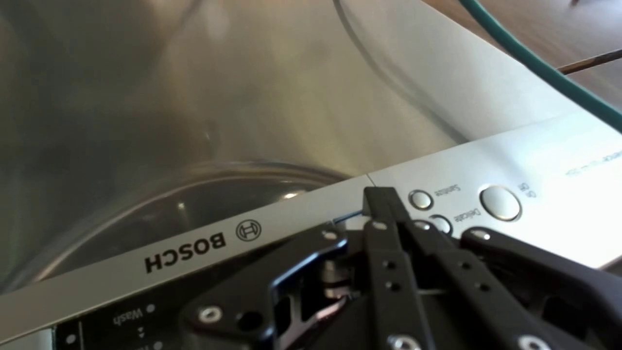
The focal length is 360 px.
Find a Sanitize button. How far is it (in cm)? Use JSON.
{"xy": [421, 200], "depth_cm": 18.2}
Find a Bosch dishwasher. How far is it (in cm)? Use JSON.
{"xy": [302, 96], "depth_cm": 26.3}
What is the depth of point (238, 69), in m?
0.282
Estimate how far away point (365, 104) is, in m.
0.261
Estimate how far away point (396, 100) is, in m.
0.266
